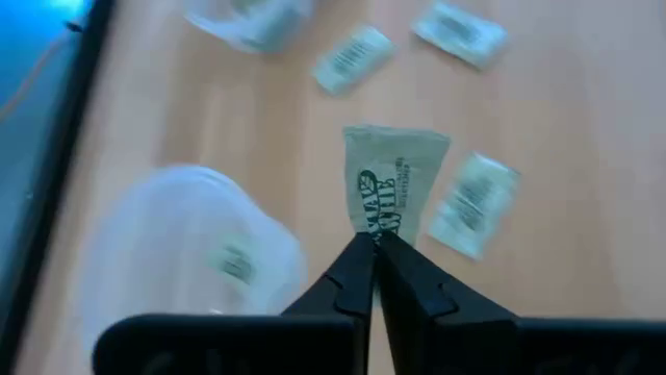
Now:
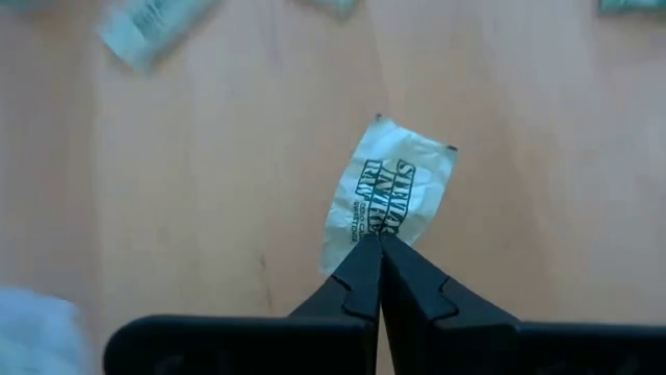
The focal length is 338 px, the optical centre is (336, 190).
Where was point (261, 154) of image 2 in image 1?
hidden
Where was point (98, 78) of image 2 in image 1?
[309, 100]
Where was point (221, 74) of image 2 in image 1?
[388, 104]
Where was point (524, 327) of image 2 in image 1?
on the gripper
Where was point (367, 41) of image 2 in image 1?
[497, 89]
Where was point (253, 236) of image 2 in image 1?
hidden
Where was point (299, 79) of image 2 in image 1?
[442, 112]
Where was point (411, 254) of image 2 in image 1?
on the gripper
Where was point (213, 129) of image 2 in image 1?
hidden
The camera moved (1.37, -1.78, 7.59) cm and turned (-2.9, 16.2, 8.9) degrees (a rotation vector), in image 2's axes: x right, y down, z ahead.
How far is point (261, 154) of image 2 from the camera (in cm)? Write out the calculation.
Match in image 1: hidden, so can't triangulate
Depth by eye ~ 15.3 cm
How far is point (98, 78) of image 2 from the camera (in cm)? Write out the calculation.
Match in image 1: (309, 100)
Lens distortion: small
Without the rotation = (309, 100) rotated by (2.9, -16.2, -8.9) degrees = (190, 88)
Shift in x = 190 - 98 = 92 px
Pixels from centre = 190 - 336 = -146 px
Depth = (focal length * move right - pixels from centre * move ahead) / shift = (338 * 1.37 - (-146) * 7.59) / 92 = (463.06 - (-1108.14)) / 92 = 1571.2 / 92 = 17.1 cm
